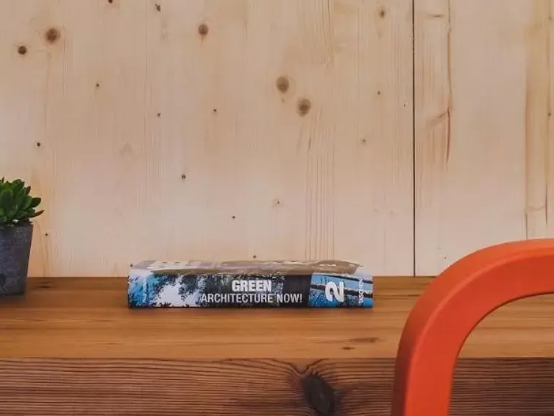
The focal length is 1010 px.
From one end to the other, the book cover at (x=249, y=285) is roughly 9.3 inches.
